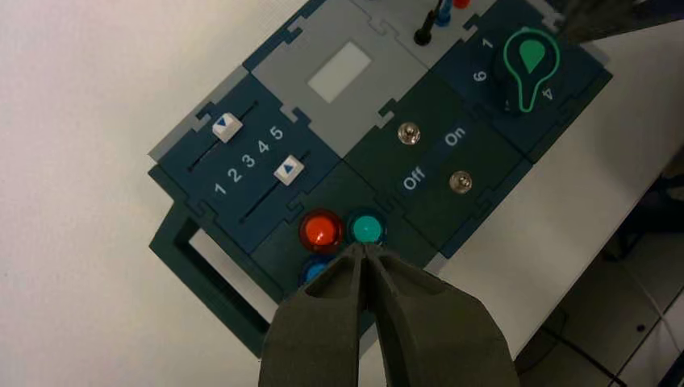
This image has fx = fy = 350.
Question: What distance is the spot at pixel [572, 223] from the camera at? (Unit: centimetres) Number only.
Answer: 34.0

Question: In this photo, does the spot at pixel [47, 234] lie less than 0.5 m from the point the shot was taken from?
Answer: Yep

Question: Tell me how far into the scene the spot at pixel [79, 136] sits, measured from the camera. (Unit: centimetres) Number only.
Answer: 34.7

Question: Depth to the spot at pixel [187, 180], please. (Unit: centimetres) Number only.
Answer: 25.8

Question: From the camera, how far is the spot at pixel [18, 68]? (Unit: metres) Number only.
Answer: 0.353

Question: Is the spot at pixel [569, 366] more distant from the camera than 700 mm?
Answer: Nope

